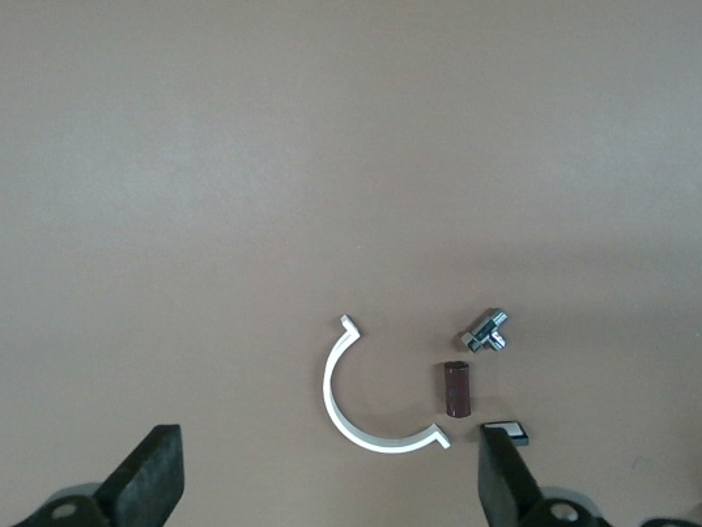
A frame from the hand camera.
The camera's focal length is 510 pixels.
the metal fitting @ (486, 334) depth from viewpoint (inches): 23.2
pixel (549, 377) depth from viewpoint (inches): 24.1
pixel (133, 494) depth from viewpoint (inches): 4.7
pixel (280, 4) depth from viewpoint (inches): 22.4
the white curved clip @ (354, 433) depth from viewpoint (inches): 24.0
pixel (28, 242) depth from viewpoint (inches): 23.6
